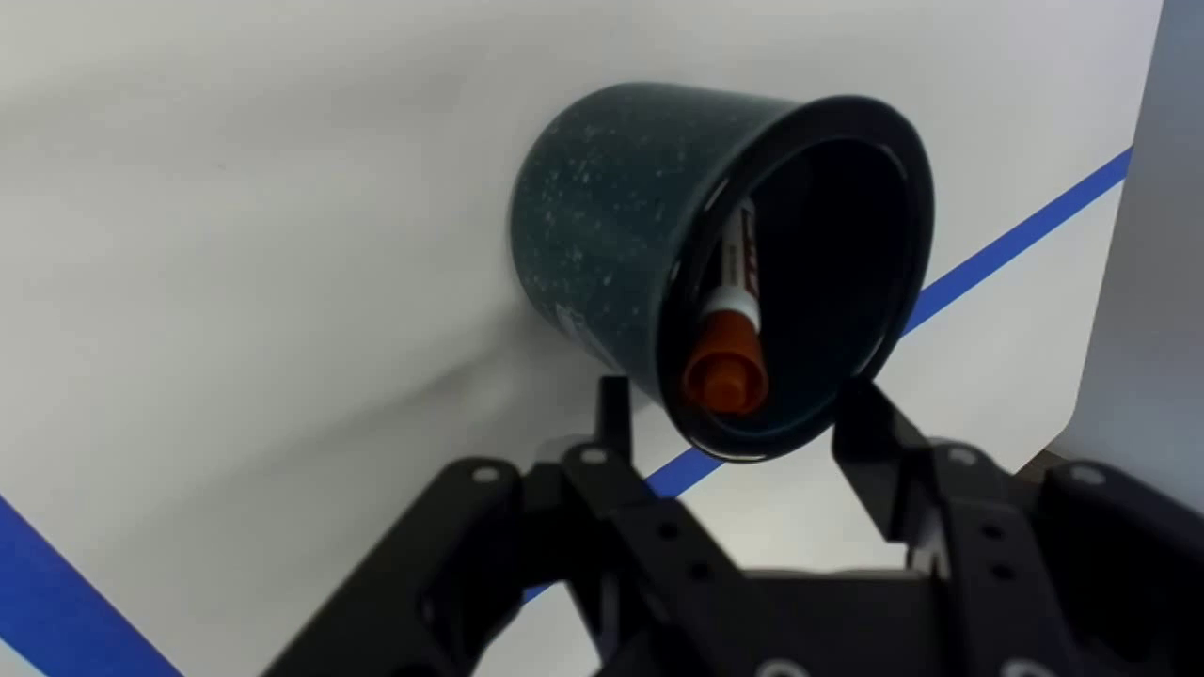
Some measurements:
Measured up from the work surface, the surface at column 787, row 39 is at 0.0 cm.
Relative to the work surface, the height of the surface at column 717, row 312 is 8.4 cm.
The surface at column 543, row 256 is 2.4 cm above the work surface.
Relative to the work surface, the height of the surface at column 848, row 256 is 7.0 cm.
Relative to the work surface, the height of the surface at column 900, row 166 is 8.9 cm.
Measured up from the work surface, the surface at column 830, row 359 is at 8.0 cm.
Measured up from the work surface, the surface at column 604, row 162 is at 3.8 cm.
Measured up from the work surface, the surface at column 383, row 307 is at 0.0 cm.
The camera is 20.2 cm above the work surface.
